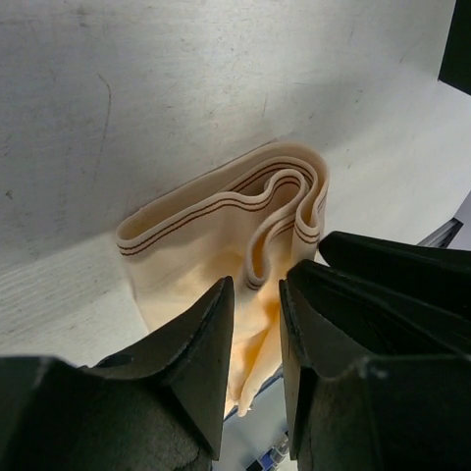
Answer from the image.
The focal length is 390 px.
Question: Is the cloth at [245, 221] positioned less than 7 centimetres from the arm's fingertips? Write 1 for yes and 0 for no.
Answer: 1

